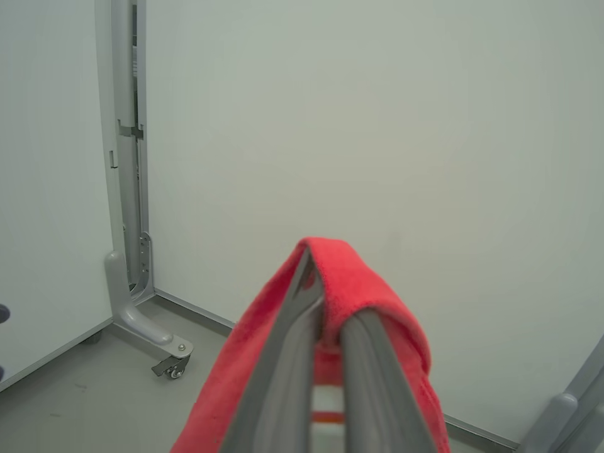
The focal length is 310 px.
[request] ok so the point at (525, 29) and the point at (282, 128), which one is further away from the camera in this shot
[reply] the point at (282, 128)
[request] What's the distance from my viewpoint to the point at (113, 416)? (in millimeters)
[reply] about 613 mm
[request] Using depth, how far is the point at (113, 416) from the point at (282, 128)? (in millimeters)
[reply] about 654 mm
[request] Report the depth value at the point at (41, 396). (in millimeters)
[reply] about 627 mm
[request] Say the depth of the point at (137, 209). (in millimeters)
[reply] about 773 mm
[request] What's the z-distance of the point at (179, 190) from the camera? (in millimeters)
[reply] about 725 mm
